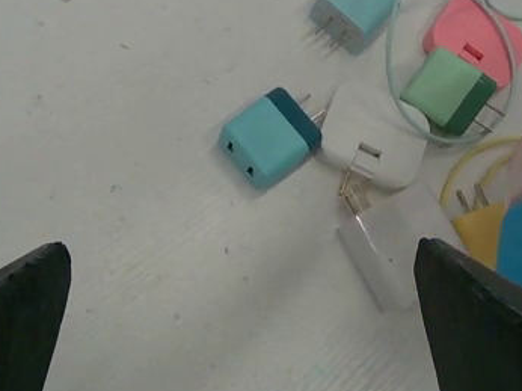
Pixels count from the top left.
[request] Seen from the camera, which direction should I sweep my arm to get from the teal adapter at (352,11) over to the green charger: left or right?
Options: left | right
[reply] right
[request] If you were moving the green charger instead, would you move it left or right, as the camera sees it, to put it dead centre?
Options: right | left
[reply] left
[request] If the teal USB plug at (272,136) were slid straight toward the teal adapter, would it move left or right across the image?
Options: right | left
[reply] right
